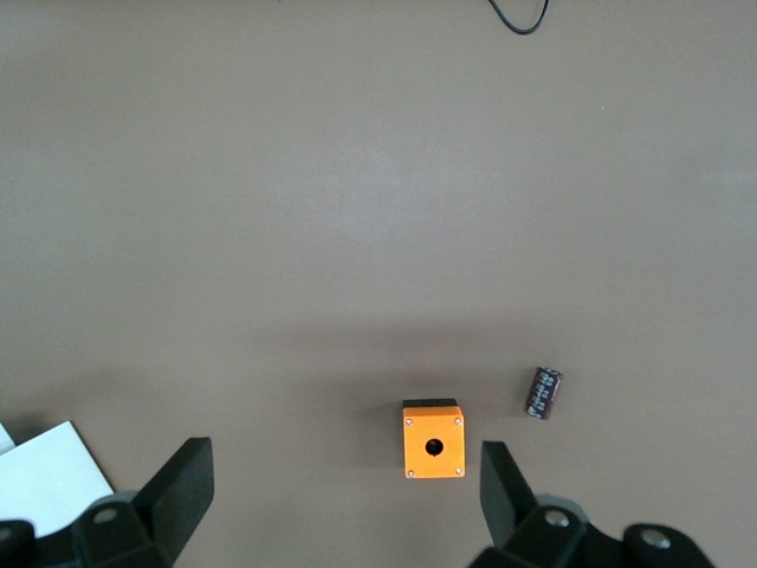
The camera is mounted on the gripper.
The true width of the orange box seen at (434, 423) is 7 centimeters.
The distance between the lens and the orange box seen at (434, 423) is 55 centimeters.
